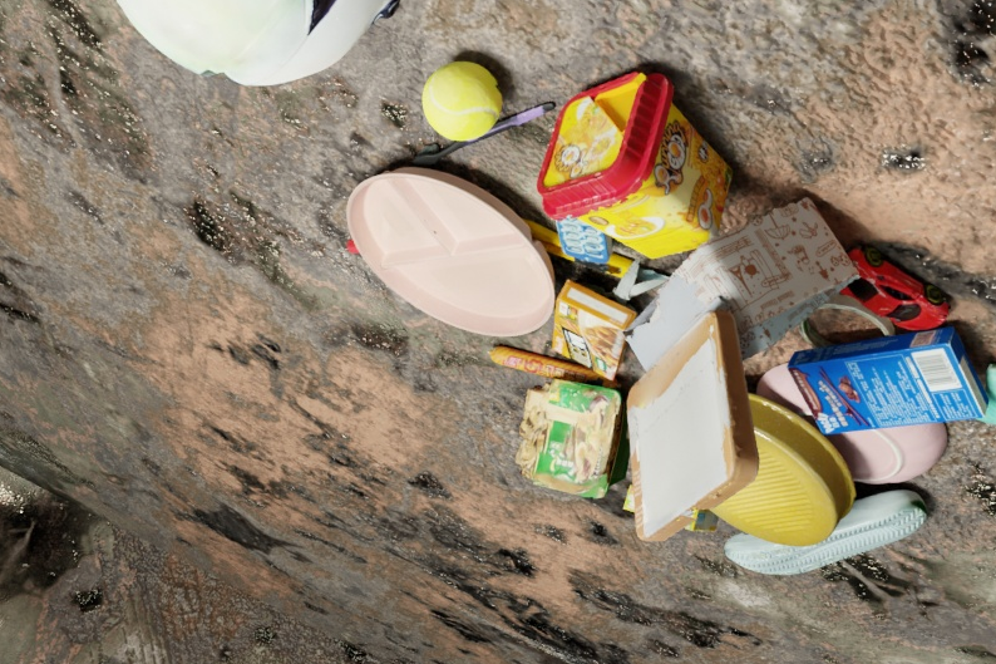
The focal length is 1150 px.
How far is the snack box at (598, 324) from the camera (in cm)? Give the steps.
Edge pixels: (554, 313), (625, 346)
Physical span parallel to the image plane: about 8.0 cm
Span in the image = sqrt((625 - 554)^2 + (346 - 313)^2) = 78 px
Depth = focal length * physical span / span in the image = 1150 * 8.0 / 78 = 117.9 cm
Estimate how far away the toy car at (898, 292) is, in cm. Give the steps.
Edge pixels: (847, 253), (947, 317)
Physical span parallel to the image plane: about 9.9 cm
Span in the image = sqrt((947 - 847)^2 + (317 - 253)^2) = 119 px
Depth = focal length * physical span / span in the image = 1150 * 9.9 / 119 = 95.7 cm
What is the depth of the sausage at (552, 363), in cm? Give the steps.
Edge pixels: (489, 353), (615, 383)
Physical span parallel to the image plane: about 14.6 cm
Span in the image = sqrt((615 - 489)^2 + (383 - 353)^2) = 130 px
Depth = focal length * physical span / span in the image = 1150 * 14.6 / 130 = 129.2 cm
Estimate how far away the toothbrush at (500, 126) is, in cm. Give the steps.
Edge pixels: (412, 162), (554, 101)
Physical span parallel to the image plane: about 13.7 cm
Span in the image = sqrt((554 - 412)^2 + (162 - 101)^2) = 155 px
Depth = focal length * physical span / span in the image = 1150 * 13.7 / 155 = 101.6 cm
